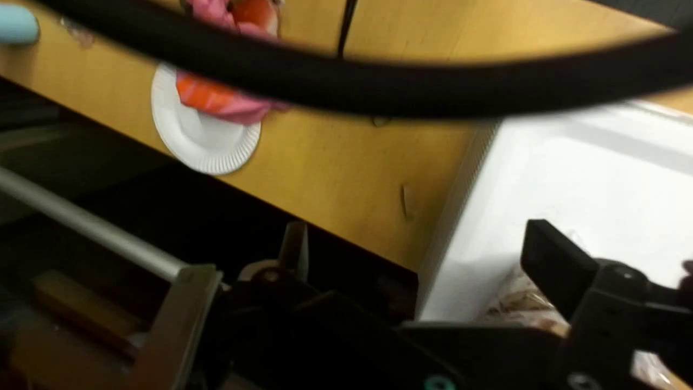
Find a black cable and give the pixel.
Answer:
[379,89]

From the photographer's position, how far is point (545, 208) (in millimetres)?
449

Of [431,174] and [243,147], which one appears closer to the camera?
[431,174]

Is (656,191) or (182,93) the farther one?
(182,93)

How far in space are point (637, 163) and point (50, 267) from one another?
1172mm

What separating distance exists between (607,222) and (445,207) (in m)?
0.229

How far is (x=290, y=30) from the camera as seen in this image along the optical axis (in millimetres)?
637

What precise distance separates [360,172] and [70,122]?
66.6 cm

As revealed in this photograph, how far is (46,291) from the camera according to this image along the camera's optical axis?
897 mm

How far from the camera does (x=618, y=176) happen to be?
425 mm

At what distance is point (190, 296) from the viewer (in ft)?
0.347

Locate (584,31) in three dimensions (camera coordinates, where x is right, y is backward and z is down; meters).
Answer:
(0.306, -0.513, -0.211)

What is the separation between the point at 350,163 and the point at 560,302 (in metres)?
0.549

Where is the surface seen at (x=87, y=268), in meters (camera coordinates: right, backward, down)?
(-0.653, -1.003, 0.184)

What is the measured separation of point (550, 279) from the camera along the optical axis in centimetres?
14.1

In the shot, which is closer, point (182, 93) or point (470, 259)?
point (470, 259)

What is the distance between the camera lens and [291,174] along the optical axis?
71.5cm

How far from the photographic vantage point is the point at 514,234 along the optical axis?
0.467 m
